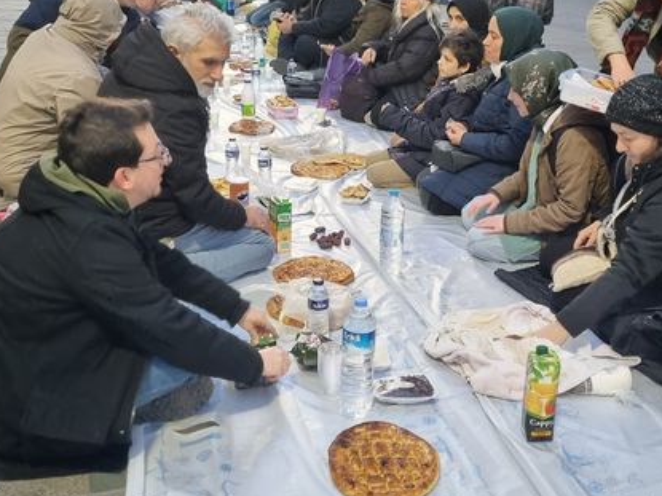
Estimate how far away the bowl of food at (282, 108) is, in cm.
733.6
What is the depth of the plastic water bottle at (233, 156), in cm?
593.4
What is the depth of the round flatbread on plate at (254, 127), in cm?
672.3
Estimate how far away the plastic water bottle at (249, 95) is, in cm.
729.3
